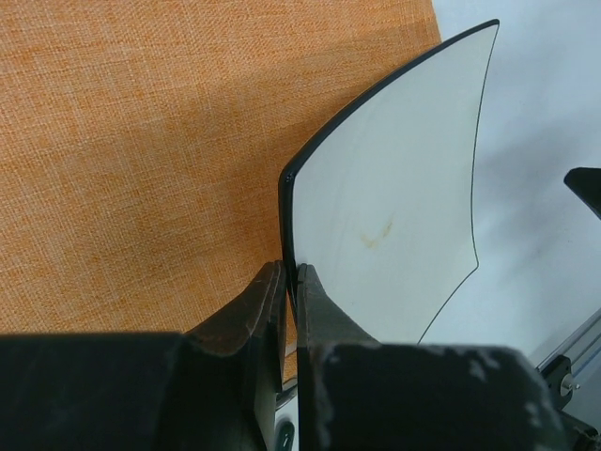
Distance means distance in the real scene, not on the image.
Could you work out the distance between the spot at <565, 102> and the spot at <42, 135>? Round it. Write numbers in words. forty-five centimetres
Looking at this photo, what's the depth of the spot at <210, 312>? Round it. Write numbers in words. twenty-two centimetres
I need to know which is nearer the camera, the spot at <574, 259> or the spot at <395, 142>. the spot at <395, 142>
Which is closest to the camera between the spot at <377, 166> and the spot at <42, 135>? the spot at <42, 135>
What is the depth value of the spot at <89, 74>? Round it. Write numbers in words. seventeen centimetres
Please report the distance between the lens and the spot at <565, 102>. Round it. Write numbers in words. thirty-seven centimetres
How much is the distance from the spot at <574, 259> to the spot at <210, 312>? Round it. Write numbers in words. forty-four centimetres
